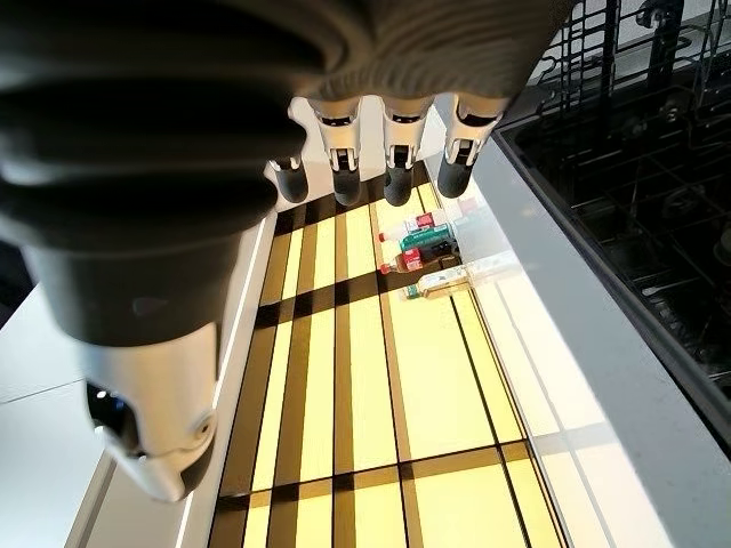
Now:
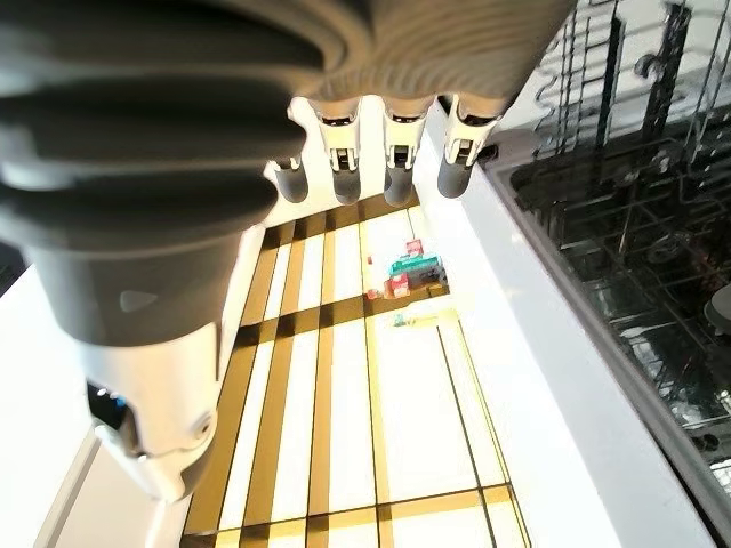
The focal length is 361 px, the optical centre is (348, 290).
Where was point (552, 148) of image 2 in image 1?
[556, 104]
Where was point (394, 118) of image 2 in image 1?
on the gripper
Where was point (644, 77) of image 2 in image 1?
[647, 23]
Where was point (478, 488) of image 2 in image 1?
[495, 444]
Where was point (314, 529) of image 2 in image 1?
[341, 488]
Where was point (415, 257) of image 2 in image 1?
[426, 230]
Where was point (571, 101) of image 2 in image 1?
[573, 53]
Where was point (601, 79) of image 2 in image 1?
[602, 28]
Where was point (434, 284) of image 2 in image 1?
[447, 256]
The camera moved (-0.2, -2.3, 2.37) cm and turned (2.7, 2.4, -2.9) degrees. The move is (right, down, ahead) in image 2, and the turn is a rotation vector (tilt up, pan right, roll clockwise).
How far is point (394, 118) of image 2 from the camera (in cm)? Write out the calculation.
Match in image 1: it moves with the camera, so can't triangulate
Estimated depth ≈ 13.5 cm
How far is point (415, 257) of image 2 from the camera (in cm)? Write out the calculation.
Match in image 1: (426, 230)
Lens distortion: small
With the camera's turn undone = (426, 230) rotated by (-2.7, -2.4, 2.9) degrees = (412, 251)
Shift in y = 251 − 257 = -6 px, too small to triangulate
Estimated depth ≈ 104.0 cm
